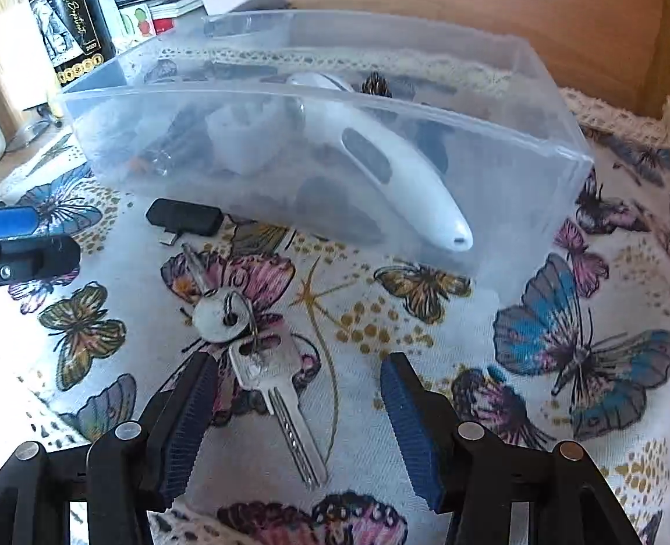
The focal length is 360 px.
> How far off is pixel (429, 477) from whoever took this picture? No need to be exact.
69 mm.
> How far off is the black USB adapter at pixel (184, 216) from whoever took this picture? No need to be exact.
169 mm.
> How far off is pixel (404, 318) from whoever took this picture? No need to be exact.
137 mm.
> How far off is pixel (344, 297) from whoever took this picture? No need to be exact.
142 mm.
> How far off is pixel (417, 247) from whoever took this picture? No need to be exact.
147 mm.
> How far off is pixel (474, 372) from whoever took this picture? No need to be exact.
122 mm.
